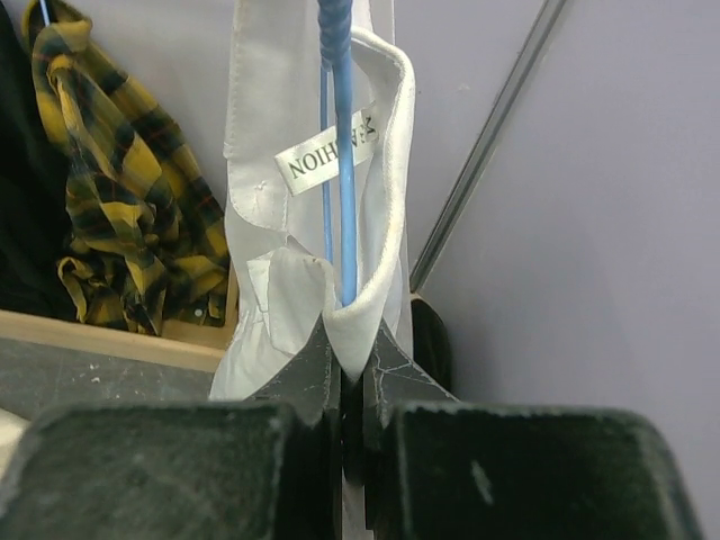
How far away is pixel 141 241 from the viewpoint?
1.678 ft

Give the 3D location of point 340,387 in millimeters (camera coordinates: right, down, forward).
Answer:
(-4, 22, 82)

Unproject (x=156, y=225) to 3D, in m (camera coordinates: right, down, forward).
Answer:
(-0.303, -0.069, 0.653)

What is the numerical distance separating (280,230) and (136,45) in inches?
26.47

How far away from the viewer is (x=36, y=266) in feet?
1.885

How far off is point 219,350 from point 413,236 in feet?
1.500

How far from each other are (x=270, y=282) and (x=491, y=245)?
22.61 inches

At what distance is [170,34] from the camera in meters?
0.664

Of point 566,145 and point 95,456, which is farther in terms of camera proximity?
point 566,145

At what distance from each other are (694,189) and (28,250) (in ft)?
2.425

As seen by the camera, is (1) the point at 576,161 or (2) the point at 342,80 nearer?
(2) the point at 342,80

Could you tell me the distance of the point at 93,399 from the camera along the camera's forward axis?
65.4cm

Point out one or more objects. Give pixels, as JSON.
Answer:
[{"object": "light-blue wire hanger", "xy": [345, 169]}]

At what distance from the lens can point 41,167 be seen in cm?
47.7

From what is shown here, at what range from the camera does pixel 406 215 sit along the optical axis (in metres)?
0.901

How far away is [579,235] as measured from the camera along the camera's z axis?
503 mm

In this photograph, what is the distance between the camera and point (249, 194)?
0.188 m

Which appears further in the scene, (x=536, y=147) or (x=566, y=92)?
(x=536, y=147)
